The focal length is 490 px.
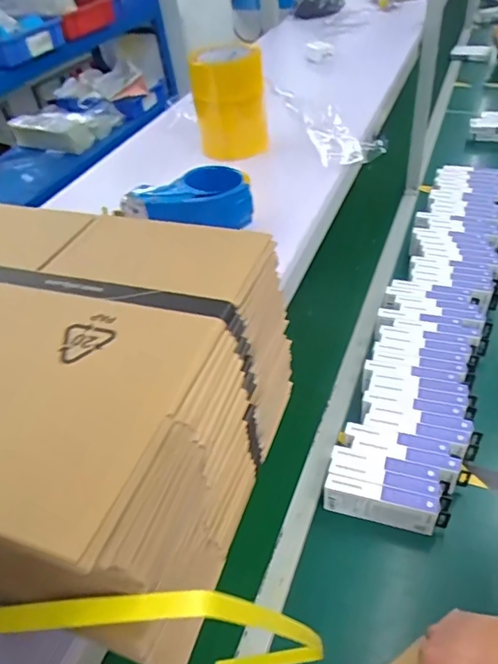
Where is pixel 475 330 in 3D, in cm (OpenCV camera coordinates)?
(47.0, -0.2, 99.5)

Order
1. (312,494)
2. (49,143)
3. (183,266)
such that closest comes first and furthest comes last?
1. (183,266)
2. (312,494)
3. (49,143)

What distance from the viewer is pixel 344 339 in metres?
1.27

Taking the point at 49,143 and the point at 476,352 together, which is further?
the point at 49,143

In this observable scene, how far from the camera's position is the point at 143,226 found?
0.34 m

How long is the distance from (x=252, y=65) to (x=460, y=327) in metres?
0.64

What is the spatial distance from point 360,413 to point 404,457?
0.12m

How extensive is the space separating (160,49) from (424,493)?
7.901 ft

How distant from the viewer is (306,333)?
4.062 feet

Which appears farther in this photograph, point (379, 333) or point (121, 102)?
point (121, 102)

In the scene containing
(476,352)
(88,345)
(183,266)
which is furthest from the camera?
(476,352)

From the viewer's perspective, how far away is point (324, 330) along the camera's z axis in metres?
1.26

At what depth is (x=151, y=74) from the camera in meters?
2.49

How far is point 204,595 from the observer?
20.5cm

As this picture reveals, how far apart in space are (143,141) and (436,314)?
68.4 cm

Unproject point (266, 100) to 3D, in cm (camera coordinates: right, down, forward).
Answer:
(2.8, -35.2, 75.8)

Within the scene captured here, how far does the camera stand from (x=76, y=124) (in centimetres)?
207.5

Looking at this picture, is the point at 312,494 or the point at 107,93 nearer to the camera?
the point at 312,494

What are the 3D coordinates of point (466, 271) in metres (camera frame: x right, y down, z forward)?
(0.512, -0.141, 1.135)

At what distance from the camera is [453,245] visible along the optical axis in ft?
3.94

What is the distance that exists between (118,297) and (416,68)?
140.7 centimetres

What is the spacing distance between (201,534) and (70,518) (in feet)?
0.26

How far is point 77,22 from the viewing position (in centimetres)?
183.6
